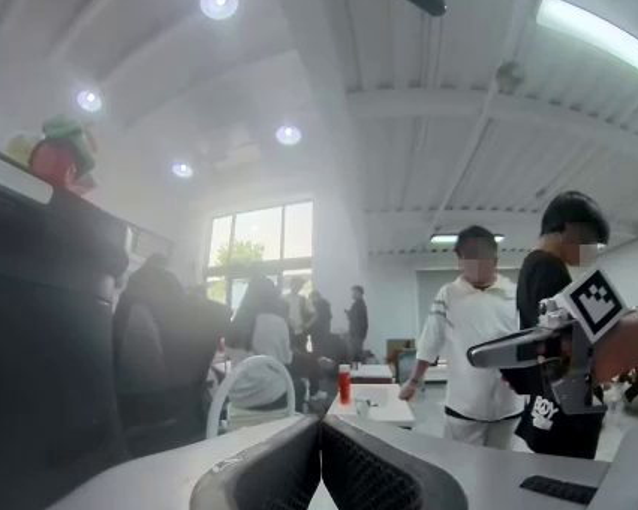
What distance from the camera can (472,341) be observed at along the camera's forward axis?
2.877ft

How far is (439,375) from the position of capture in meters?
3.831

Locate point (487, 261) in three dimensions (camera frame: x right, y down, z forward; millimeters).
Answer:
(800, 0, 952)

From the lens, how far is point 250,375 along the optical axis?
1.042 metres

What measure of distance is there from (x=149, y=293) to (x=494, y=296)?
1455 mm

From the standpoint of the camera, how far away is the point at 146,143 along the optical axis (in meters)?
3.553

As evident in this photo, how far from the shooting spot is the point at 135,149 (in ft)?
11.333

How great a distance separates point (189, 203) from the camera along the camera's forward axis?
481.1 centimetres

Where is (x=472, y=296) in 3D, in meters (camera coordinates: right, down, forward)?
(0.738, 0.169, 0.961)

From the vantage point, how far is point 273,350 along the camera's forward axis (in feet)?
4.301

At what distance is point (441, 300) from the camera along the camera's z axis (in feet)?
3.609

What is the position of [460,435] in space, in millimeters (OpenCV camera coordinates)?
(704, 828, 765)

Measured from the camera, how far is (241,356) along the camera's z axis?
122.9 centimetres
